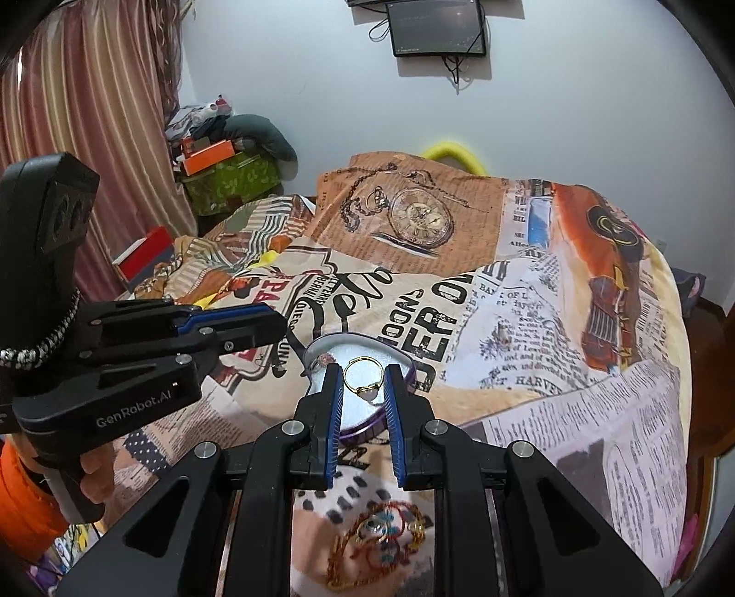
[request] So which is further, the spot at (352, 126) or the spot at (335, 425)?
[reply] The spot at (352, 126)
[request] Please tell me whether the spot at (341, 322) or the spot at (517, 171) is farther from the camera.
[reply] The spot at (517, 171)
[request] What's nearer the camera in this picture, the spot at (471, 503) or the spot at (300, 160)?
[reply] The spot at (471, 503)
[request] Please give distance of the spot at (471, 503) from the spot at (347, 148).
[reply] 158 centimeters
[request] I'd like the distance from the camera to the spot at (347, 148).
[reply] 136 centimeters
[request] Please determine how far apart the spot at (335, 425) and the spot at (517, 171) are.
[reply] 137 centimeters
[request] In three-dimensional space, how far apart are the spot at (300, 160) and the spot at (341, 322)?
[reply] 154 centimeters
